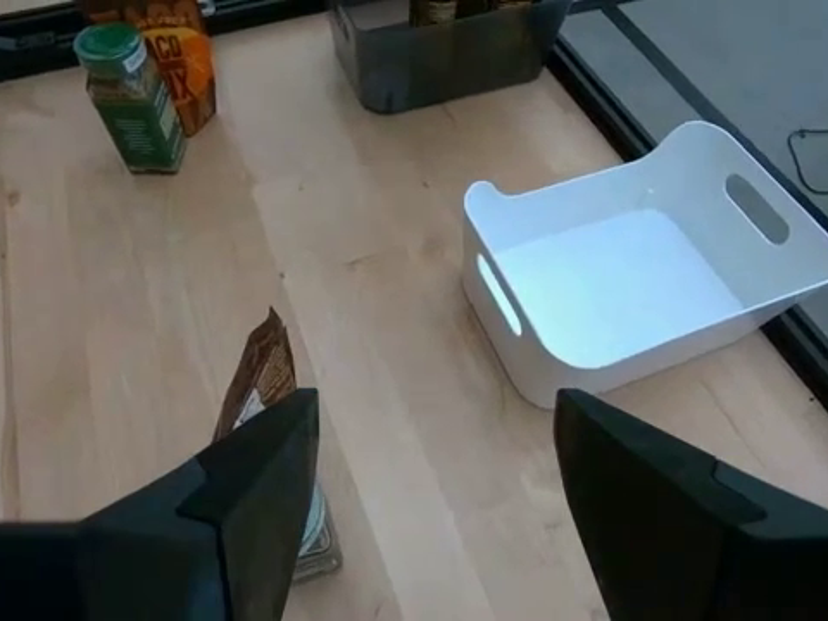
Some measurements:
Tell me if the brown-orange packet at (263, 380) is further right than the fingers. no
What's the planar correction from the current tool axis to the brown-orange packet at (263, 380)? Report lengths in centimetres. left: 6.6 centimetres / down: 6.4 centimetres
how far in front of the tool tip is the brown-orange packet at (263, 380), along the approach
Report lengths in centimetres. 13.3 centimetres
